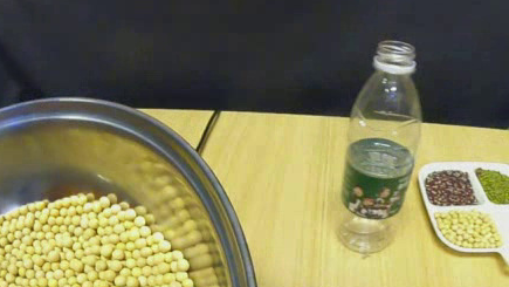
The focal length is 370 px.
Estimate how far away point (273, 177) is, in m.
0.45
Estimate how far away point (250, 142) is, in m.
0.51
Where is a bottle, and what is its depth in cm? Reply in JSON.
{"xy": [385, 111], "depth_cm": 25.9}
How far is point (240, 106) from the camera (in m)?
0.65
